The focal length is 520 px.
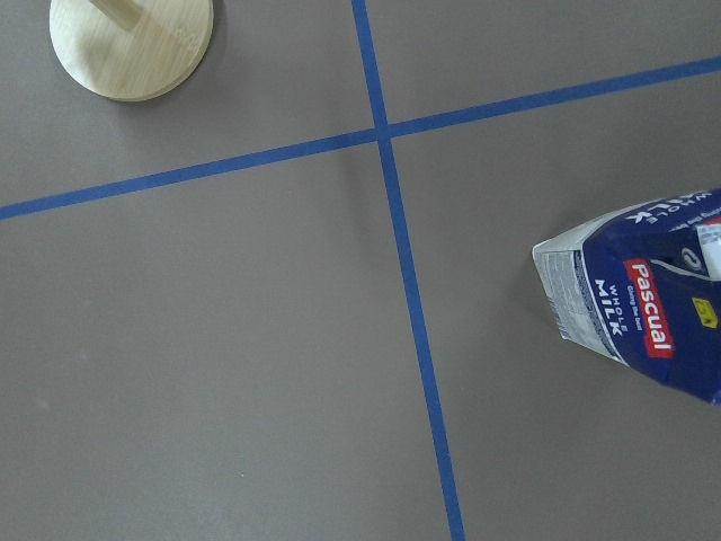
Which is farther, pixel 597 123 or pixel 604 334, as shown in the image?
pixel 597 123

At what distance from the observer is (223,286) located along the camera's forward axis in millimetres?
398

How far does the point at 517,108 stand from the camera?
379 mm

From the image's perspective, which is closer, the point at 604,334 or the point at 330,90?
the point at 604,334

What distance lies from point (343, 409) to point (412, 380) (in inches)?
2.23

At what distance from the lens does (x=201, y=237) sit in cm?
39.9

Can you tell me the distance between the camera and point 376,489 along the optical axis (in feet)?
1.278

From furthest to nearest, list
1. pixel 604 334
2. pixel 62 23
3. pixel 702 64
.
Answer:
pixel 62 23
pixel 702 64
pixel 604 334

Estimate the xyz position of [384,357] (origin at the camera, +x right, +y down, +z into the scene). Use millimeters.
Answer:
(18, 62, 388)

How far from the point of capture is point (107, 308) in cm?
40.5

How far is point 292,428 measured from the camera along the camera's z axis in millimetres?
394

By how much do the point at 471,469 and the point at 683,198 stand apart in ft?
0.778

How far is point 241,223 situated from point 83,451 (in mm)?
217

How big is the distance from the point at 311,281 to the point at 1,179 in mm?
260

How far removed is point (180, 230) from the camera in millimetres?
400

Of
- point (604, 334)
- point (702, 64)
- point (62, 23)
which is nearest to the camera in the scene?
point (604, 334)

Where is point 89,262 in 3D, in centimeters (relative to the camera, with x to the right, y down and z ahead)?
(-21.1, -0.9, 40.6)

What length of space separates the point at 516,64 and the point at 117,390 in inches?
15.21

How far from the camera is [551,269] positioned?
1.112ft

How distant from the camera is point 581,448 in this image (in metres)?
0.377

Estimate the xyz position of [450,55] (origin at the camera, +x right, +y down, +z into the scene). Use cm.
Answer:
(6.5, -15.9, 38.2)

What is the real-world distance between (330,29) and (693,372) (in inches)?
12.78

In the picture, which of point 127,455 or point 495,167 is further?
point 127,455
